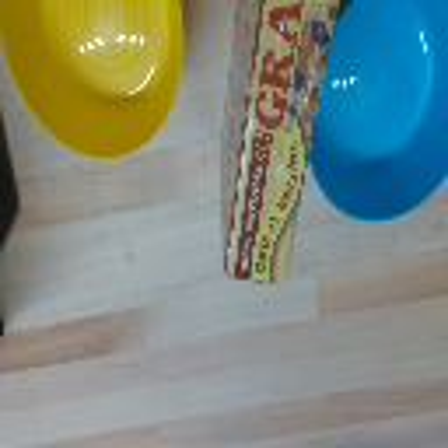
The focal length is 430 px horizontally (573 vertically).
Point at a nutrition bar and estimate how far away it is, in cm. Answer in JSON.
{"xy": [271, 148], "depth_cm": 21.9}
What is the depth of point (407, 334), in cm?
41.7
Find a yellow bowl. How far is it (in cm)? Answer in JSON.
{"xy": [96, 71], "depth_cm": 32.3}
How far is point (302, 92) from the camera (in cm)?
20.9
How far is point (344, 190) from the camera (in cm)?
33.3
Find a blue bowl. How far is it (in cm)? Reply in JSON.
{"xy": [376, 106], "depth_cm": 33.7}
